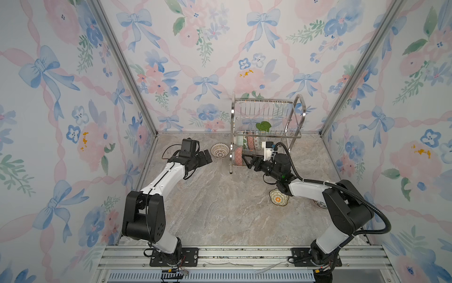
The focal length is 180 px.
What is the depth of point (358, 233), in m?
0.511
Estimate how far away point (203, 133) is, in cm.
123.1
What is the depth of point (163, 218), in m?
0.475
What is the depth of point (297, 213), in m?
0.880
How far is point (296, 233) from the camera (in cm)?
82.4
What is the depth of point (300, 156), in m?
1.109
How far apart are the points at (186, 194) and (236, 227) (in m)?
0.310
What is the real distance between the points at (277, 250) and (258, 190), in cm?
29.1
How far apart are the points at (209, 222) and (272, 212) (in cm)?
31.8
